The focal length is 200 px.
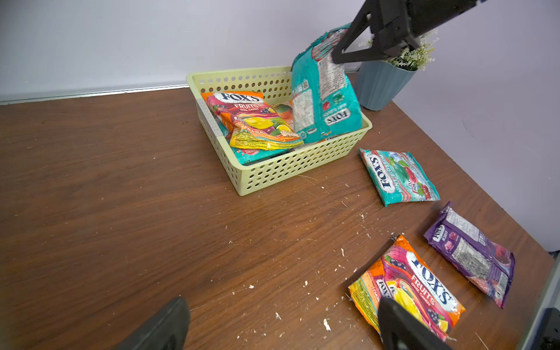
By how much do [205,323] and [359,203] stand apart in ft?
1.05

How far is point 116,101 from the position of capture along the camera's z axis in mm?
390

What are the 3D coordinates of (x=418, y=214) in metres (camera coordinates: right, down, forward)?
(0.299, 0.057, 0.422)

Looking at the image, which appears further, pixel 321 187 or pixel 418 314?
pixel 321 187

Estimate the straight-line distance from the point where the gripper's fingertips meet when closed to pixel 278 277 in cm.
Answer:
20.6

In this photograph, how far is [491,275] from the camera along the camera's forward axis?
1.149 feet

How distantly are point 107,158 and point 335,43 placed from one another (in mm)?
408

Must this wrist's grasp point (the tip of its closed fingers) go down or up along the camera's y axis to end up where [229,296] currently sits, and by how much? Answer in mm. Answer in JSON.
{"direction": "down", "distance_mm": 86}

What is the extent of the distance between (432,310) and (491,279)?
6.19 inches

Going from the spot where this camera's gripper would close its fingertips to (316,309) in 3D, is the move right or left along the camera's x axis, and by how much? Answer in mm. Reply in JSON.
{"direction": "right", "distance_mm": 52}

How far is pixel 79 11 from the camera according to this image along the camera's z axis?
1.047 ft

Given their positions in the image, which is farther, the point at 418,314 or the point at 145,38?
the point at 145,38

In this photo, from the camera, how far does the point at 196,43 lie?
434 millimetres

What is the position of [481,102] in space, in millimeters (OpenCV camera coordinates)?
(530, -209, 515)

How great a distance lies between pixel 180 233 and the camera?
0.29 m

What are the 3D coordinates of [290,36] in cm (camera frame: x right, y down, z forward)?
(2.9, -37.5, 52.4)

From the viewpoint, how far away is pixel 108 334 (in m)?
0.21

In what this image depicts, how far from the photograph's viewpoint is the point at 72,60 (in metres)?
0.36

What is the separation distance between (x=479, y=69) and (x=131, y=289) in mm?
841

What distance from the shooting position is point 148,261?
0.26 metres

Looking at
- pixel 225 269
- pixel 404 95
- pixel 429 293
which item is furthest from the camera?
pixel 404 95

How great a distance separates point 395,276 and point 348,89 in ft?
0.93

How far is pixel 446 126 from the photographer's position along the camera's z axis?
58.8 centimetres

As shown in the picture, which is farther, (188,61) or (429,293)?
(188,61)

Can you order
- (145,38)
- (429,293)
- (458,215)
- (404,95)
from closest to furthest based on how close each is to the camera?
(429,293) < (145,38) < (458,215) < (404,95)

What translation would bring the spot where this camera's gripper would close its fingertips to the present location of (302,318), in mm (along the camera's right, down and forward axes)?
(30, 118, 172)

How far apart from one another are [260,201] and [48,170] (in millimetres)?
318
